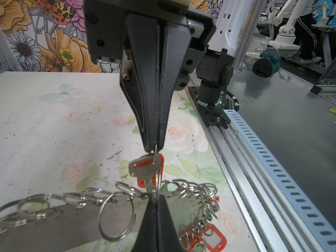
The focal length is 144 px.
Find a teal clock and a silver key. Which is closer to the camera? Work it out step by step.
Teal clock: pixel (265, 64), depth ≈ 61.4 cm
Silver key: pixel (145, 169), depth ≈ 10.2 cm
Compare the depths: 10.2 < 61.4
Closer to the camera: silver key
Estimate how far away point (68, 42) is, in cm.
60.5
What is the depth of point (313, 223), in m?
0.222
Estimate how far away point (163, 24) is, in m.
0.096
